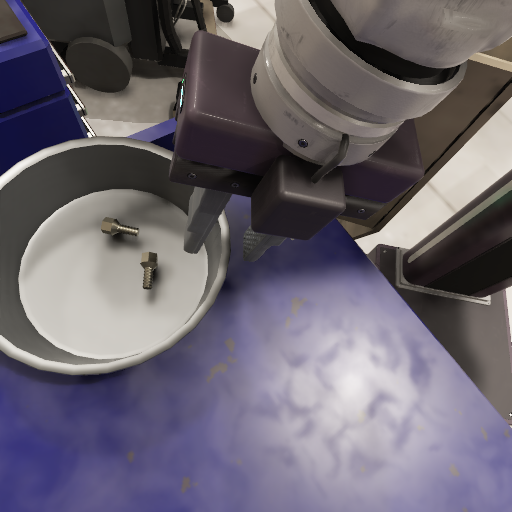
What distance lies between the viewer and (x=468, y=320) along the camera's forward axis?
1.032 m

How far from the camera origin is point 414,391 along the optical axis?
320mm

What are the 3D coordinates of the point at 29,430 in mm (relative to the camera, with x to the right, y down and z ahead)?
(-165, 127, 274)

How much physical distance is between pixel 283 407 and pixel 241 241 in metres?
0.149

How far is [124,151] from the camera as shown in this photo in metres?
0.317

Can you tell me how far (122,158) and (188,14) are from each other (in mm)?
1563

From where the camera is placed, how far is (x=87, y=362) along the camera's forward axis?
26.3 cm

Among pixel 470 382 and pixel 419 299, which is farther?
pixel 419 299

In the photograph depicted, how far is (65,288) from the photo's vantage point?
0.314m

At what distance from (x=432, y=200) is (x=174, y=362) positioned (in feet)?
4.682

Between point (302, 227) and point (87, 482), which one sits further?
point (87, 482)

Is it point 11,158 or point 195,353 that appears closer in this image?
point 195,353

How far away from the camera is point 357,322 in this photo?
33.7cm

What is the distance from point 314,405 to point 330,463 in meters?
0.043

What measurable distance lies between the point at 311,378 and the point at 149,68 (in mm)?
1584

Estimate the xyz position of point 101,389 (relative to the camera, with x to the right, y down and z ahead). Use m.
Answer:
(-0.119, 0.103, 0.290)

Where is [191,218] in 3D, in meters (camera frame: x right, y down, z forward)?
(-0.041, -0.024, 0.240)

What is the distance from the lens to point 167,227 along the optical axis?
0.346 metres

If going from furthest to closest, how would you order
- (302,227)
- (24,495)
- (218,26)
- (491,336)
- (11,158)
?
(218,26) > (491,336) > (11,158) > (24,495) > (302,227)

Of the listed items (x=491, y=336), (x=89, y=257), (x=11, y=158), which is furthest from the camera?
(x=491, y=336)

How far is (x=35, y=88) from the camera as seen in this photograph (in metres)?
0.430

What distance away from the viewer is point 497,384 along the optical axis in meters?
0.973

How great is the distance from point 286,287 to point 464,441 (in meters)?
0.193
